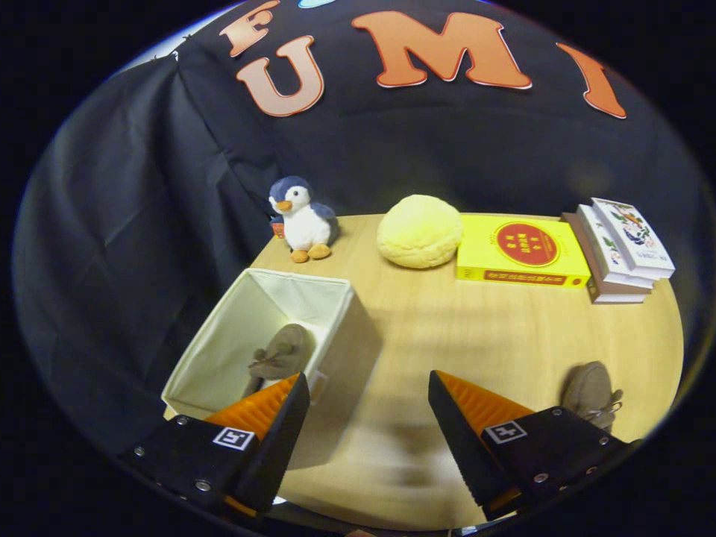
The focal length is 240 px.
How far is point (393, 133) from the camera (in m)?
0.500
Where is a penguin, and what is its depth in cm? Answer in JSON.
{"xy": [311, 228], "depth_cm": 52.5}
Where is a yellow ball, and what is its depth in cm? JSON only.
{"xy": [421, 226], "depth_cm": 39.2}
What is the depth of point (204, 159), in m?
0.655
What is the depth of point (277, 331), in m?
0.377
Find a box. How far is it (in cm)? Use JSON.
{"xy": [517, 250], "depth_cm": 38.2}
